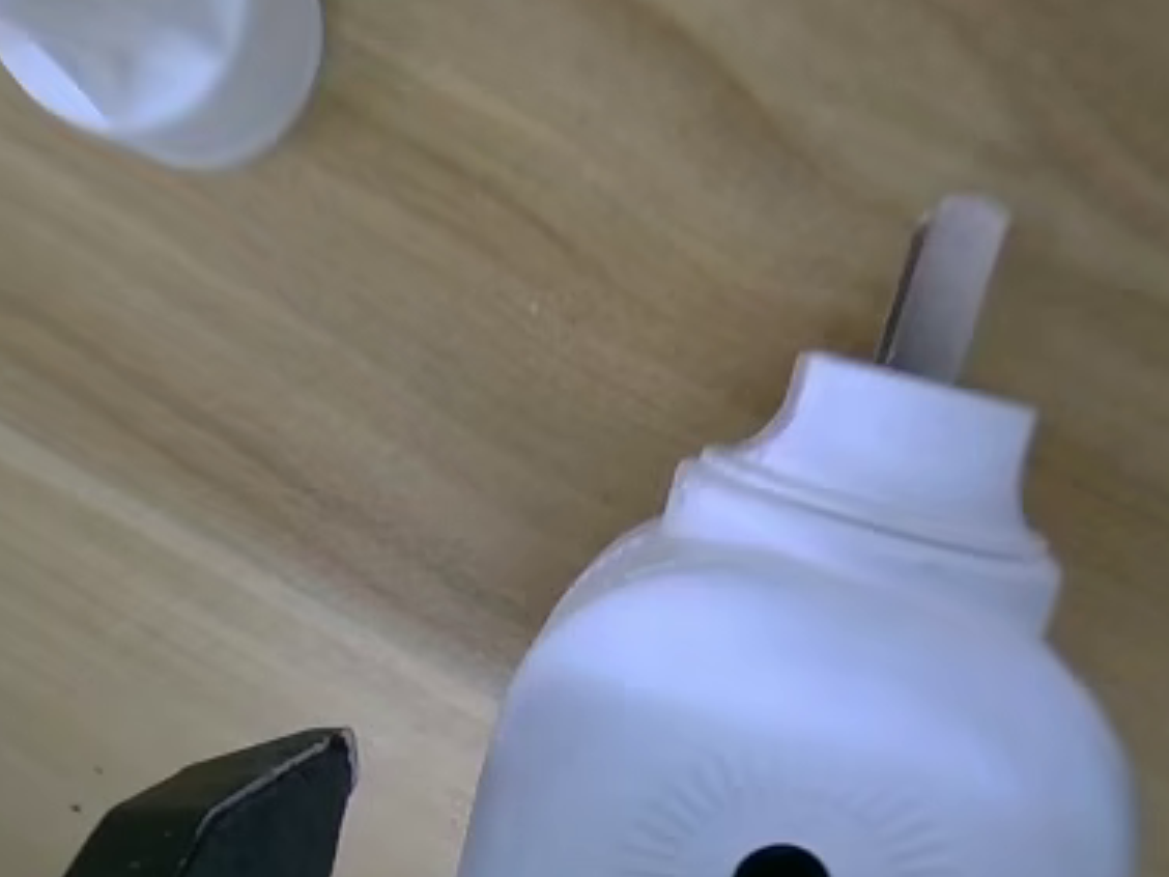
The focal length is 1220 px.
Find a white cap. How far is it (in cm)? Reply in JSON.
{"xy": [153, 13], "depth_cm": 11.2}
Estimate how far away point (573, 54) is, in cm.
12.2
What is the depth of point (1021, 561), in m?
0.097
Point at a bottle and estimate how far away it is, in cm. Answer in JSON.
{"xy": [794, 863], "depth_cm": 9.5}
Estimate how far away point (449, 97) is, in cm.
12.3
